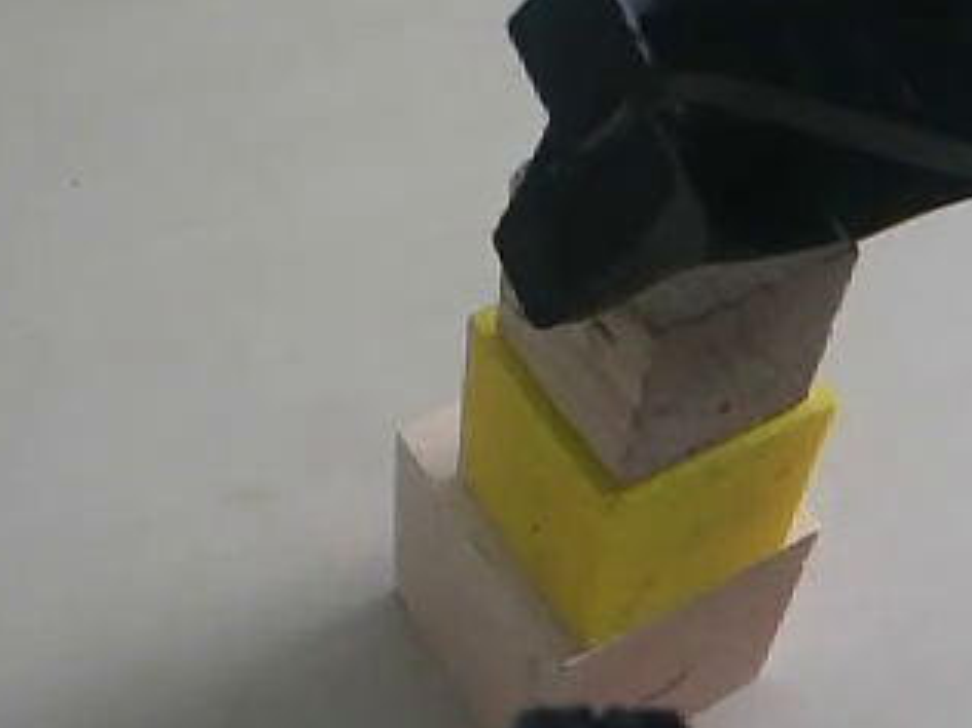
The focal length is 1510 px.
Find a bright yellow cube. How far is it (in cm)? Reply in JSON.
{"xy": [618, 556], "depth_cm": 32.6}
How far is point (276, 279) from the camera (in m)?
0.521
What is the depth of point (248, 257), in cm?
52.6
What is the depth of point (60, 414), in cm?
47.8
